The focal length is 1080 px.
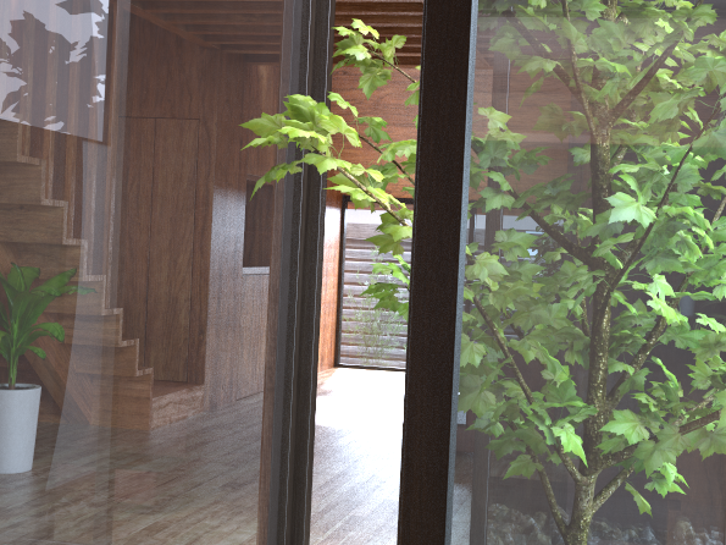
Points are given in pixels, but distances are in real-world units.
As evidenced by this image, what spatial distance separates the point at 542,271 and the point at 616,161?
130 millimetres

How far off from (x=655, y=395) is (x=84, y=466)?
1.37 meters

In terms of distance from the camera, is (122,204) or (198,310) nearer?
(122,204)

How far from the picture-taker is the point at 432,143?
42.3 inches

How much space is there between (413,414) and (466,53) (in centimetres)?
36

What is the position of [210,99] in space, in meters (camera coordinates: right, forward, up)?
(-0.36, 2.60, 0.41)

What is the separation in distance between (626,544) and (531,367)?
0.64 feet

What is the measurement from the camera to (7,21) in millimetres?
1790

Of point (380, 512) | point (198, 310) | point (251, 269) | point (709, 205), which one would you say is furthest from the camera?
point (380, 512)

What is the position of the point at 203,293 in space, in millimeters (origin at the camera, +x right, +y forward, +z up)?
(-381, 2622, -51)

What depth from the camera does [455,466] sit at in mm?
1090

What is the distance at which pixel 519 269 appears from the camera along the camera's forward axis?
1072 mm

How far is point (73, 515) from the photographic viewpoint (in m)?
2.08

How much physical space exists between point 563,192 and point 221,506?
1958mm

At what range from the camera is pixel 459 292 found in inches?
42.5

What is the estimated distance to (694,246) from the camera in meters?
1.03

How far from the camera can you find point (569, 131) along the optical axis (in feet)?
3.47

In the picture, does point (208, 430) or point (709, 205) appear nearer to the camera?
point (709, 205)

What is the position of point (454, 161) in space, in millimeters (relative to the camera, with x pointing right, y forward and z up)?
(91, 1070, 110)

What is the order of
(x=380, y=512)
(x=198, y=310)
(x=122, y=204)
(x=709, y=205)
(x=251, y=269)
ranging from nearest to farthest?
(x=709, y=205) < (x=122, y=204) < (x=198, y=310) < (x=251, y=269) < (x=380, y=512)

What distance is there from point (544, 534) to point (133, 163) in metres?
1.42

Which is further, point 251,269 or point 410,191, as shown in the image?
point 251,269

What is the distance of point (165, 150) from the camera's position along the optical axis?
2380 mm
